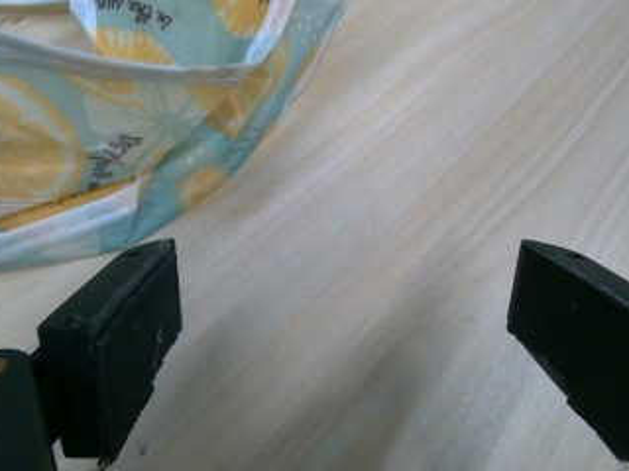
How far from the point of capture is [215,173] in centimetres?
13.6

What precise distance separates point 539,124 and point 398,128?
2.31 inches

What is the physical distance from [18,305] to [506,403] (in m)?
0.14

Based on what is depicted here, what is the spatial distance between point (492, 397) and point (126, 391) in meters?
0.10

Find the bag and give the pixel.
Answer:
(40, 126)

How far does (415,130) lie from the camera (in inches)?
6.24

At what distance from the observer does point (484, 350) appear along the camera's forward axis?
0.413 ft

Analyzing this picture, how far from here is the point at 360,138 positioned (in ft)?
0.51

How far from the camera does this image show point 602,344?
0.07m

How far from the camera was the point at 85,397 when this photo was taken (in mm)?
63

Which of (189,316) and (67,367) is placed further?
(189,316)

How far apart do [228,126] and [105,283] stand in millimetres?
77

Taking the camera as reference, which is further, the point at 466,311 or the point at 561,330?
the point at 466,311

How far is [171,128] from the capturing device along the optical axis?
130 millimetres

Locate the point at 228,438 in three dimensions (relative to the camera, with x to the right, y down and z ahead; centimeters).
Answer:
(-2.2, 5.2, 10.7)

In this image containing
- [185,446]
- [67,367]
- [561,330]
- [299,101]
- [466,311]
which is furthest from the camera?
[299,101]

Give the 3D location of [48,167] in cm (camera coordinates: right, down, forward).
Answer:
(-8.0, -2.0, 12.5)

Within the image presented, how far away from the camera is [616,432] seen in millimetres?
70
